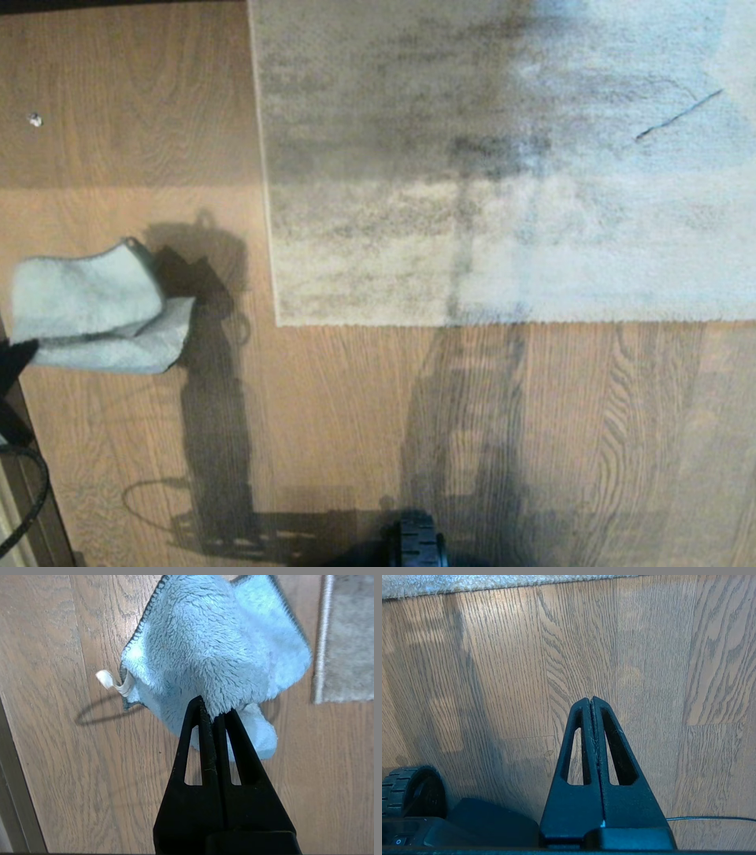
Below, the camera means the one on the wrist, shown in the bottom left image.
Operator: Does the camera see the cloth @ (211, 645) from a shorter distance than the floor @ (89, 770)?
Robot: Yes.
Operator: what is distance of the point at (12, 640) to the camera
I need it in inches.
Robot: About 12.3 in from the camera.
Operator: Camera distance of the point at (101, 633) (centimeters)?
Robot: I'd estimate 31.1 cm.
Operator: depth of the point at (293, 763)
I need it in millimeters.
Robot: Somewhere near 372 mm.
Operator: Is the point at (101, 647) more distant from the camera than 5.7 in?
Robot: Yes.
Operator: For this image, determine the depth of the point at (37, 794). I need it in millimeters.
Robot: Looks like 389 mm.
